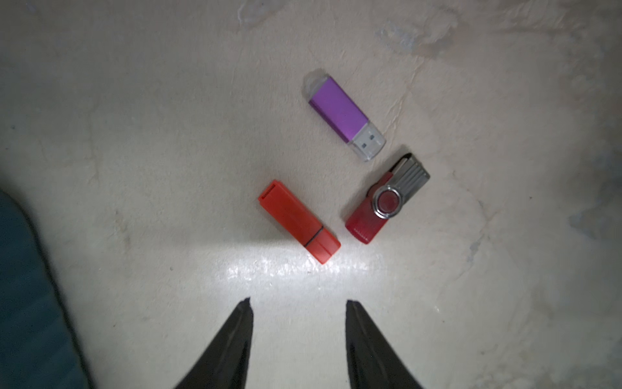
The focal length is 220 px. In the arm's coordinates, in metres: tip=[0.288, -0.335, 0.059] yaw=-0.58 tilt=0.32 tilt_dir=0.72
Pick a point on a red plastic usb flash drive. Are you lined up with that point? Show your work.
Red plastic usb flash drive: at (279, 201)
Where the gripper would land: (296, 266)
Offset right in the image ≈ -0.010 m
Offset up in the image ≈ 0.039 m
Image right, in the arm's axes = (cos(yaw), sin(yaw)) = (cos(-0.58), sin(-0.58)) = (0.836, -0.548)
Image up, in the arm's axes = (-sin(yaw), cos(yaw)) = (0.548, 0.836)
Move = offset right · image right + offset up · image up = -0.010 · (0.836, -0.548) + 0.039 · (0.548, 0.836) = (0.013, 0.038) m
New position = tip + move = (0.288, -0.335) + (0.013, 0.038) = (0.301, -0.297) m
Distance to move = √(0.013² + 0.038²) = 0.040 m
Lined up (within 0.02 m)? 0.040 ≥ 0.02, so no
